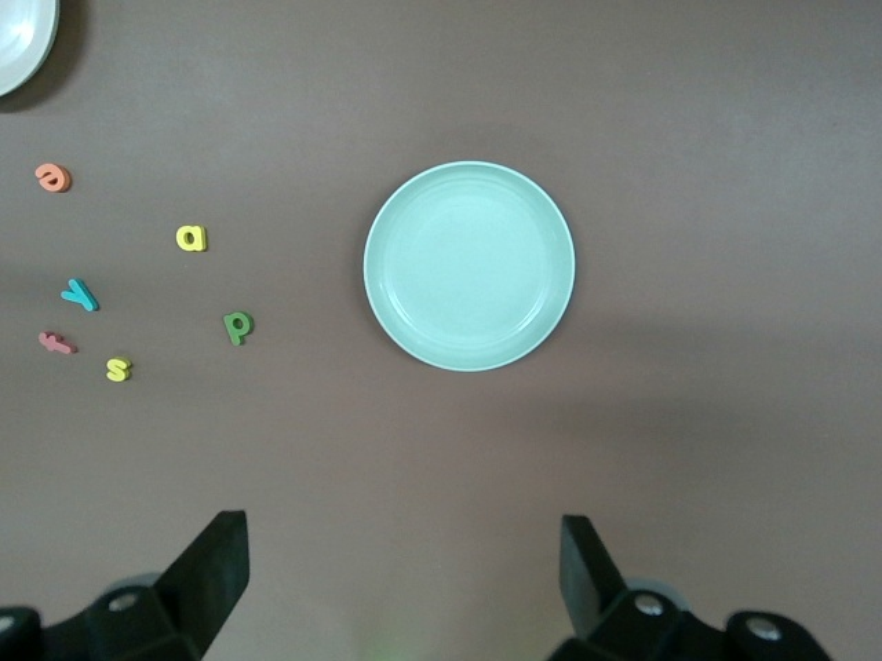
<question>How wide is the blue plate at x=470, y=258, so I know how far to open the claw?
A: 7.8 inches
B: 3.6 inches</question>
<answer>A</answer>
